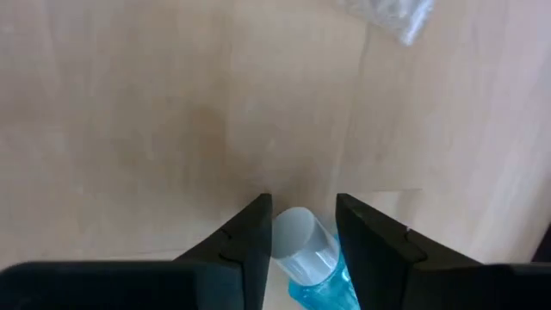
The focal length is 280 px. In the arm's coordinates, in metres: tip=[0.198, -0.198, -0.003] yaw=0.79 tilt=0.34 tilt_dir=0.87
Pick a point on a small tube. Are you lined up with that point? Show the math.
Small tube: pixel (306, 257)
Where the gripper would land: (303, 203)
Gap right in the image ≈ -0.004 m
Gap up in the image ≈ -0.013 m
Image right, in the arm's axes = (cos(yaw), sin(yaw)) = (cos(0.79), sin(0.79)) = (0.704, 0.710)
Image up, in the arm's axes = (-sin(yaw), cos(yaw)) = (-0.710, 0.704)
Move = gap right × image right + gap up × image up = -0.004 × (0.704, 0.710) + (-0.013) × (-0.710, 0.704) = (0.006, -0.012) m
New position = tip + move = (0.198, -0.198) + (0.006, -0.012) = (0.204, -0.210) m
Distance to move = √(0.006² + (-0.012)²) = 0.013 m
Lined up (within 0.02 m)? 0.013 < 0.02, so yes
